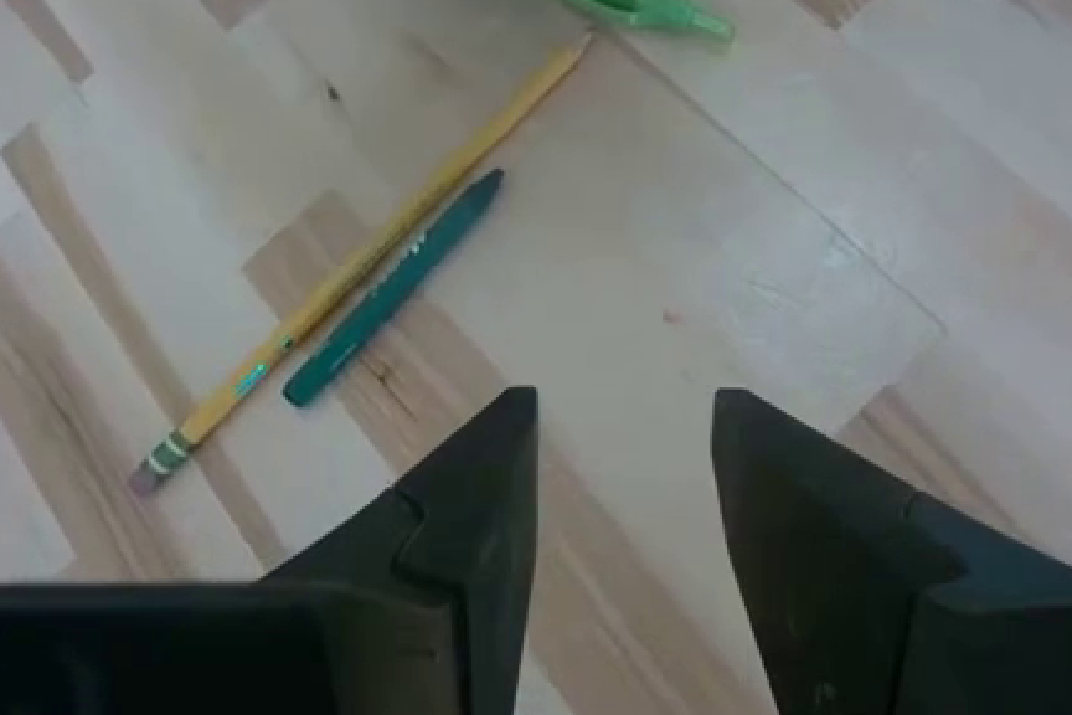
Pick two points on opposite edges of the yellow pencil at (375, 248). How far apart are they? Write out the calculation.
True size ~ 19.2 cm
Edges: (135, 489), (590, 35)
Apparent size = sqrt((590 - 135)**2 + (489 - 35)**2) = 643 px
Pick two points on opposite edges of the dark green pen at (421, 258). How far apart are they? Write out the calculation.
True size ~ 9.0 cm
Edges: (290, 402), (501, 171)
Apparent size = sqrt((501 - 290)**2 + (402 - 171)**2) = 313 px
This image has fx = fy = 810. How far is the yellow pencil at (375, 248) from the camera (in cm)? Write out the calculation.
Depth = focal length * true size / apparent size = 810 * 19.2 / 643 = 24.2 cm
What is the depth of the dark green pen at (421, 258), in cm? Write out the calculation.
Depth = focal length * true size / apparent size = 810 * 9.0 / 313 = 23.3 cm
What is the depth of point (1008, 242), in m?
0.210
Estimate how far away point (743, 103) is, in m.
0.234
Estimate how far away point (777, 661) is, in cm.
8.4
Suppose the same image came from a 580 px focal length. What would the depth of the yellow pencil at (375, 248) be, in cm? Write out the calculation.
Depth = focal length * true size / apparent size = 580 * 19.2 / 643 = 17.3 cm
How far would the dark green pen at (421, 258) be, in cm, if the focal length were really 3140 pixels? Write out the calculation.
Depth = focal length * true size / apparent size = 3140 * 9.0 / 313 = 90.3 cm
